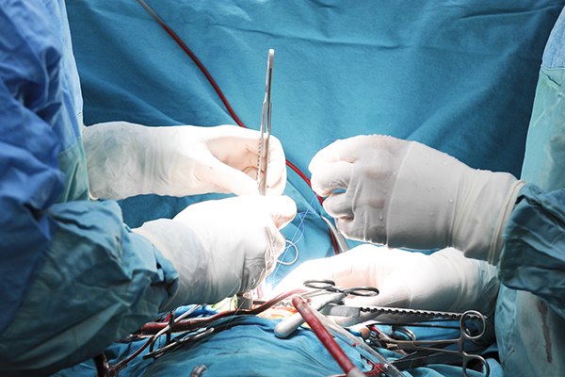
[request] What distance separates point (200, 19) from the white latex glove at (405, 279)?
[1] 0.34 m
[2] 0.23 m
[3] 0.51 m
[4] 0.75 m
[reply] 1
[request] Determine the distance from point (458, 287) to point (248, 228).
[1] 0.23 m
[2] 0.15 m
[reply] 1
[request] how far away is the white latex glove at (405, 279) from the camera in this shot
[1] 2.04 m
[2] 0.30 m
[3] 0.57 m
[4] 1.08 m
[reply] 3
